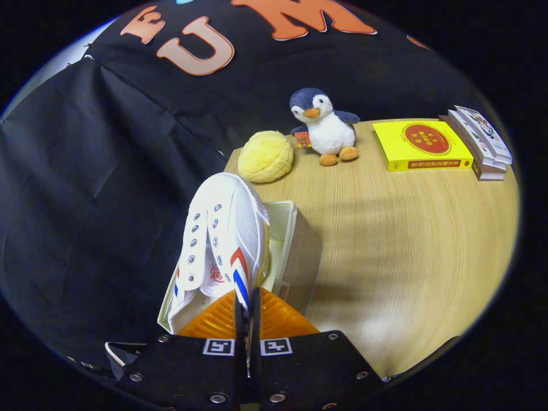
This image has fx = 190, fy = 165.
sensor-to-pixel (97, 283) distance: 44.7 centimetres
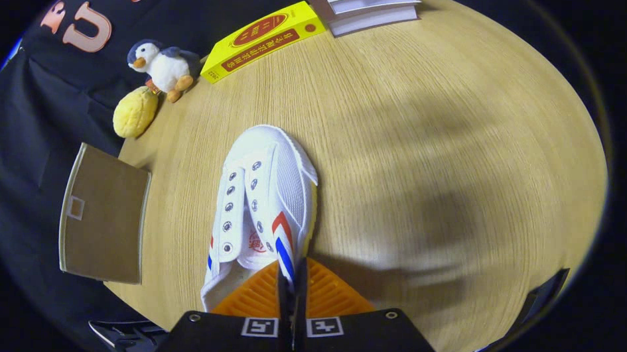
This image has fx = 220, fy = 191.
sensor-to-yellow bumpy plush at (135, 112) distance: 42.0 centimetres
